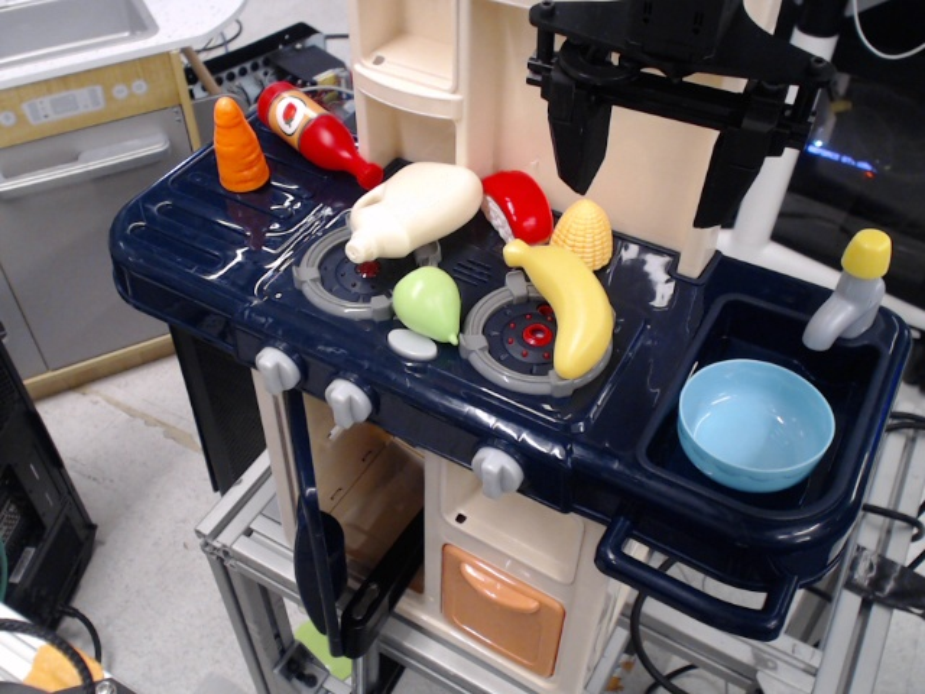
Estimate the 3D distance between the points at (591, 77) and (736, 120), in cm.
5.3
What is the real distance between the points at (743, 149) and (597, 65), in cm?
6.1
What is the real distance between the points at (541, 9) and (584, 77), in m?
0.028
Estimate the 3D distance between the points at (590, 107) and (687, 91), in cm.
3.5
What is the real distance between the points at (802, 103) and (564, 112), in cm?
8.1
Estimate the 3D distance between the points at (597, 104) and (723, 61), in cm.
5.8
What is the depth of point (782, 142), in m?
0.301
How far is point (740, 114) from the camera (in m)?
0.298
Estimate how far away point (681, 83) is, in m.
0.310
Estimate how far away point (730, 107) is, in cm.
30.1
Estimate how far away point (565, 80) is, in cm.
30.9
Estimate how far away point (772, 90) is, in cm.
29.4
